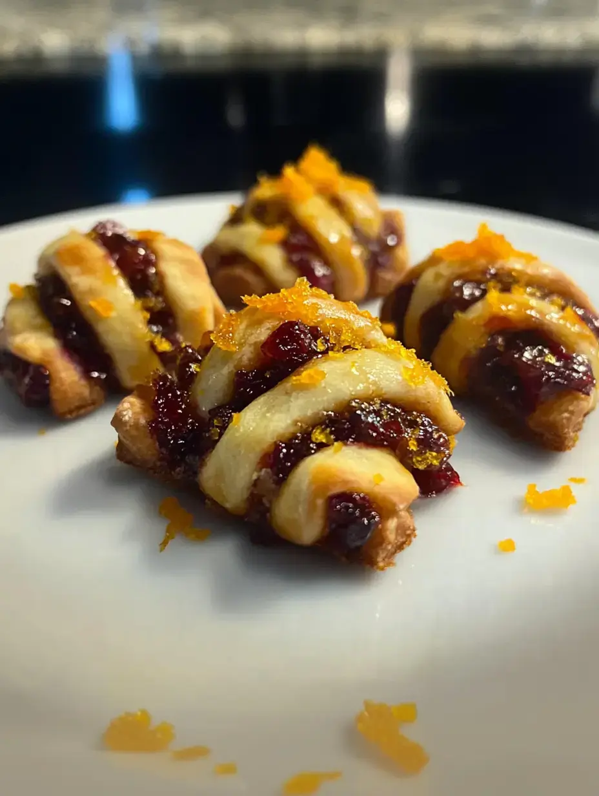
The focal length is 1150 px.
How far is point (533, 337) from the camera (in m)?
0.215
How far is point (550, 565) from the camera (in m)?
0.186
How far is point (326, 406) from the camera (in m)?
0.188
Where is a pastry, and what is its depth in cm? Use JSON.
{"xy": [301, 424], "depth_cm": 18.7}
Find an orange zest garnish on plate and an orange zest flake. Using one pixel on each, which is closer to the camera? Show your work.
Orange zest garnish on plate: pixel (390, 736), depth ≈ 16.1 cm
Orange zest flake: pixel (483, 248), depth ≈ 22.8 cm
Depths: 16.1 < 22.8
Answer: orange zest garnish on plate
